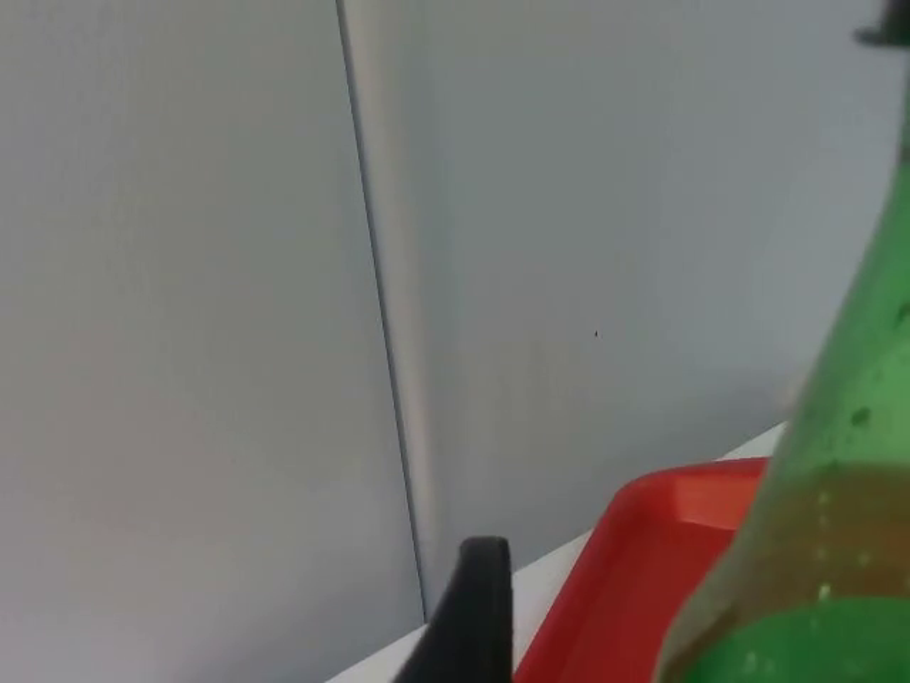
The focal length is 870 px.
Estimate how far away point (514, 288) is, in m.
0.37
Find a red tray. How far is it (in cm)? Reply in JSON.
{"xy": [668, 525], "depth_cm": 38.4}
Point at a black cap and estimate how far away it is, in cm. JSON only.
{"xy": [876, 36], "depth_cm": 47.3}
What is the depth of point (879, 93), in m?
0.49
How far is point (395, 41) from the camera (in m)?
0.30
